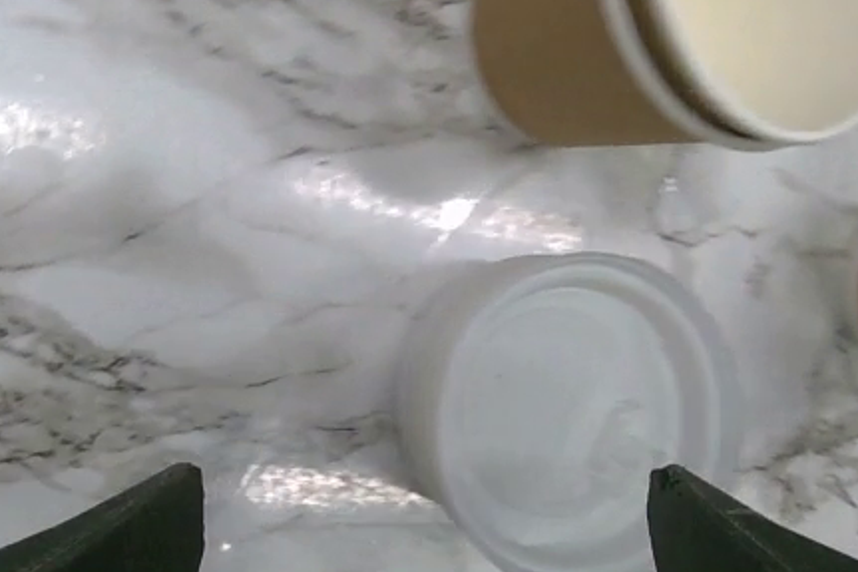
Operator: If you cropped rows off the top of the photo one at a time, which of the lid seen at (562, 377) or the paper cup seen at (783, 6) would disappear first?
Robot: The paper cup
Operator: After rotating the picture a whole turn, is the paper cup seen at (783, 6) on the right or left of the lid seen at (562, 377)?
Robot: Right
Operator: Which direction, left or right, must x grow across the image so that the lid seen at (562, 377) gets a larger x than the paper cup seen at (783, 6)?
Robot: Left
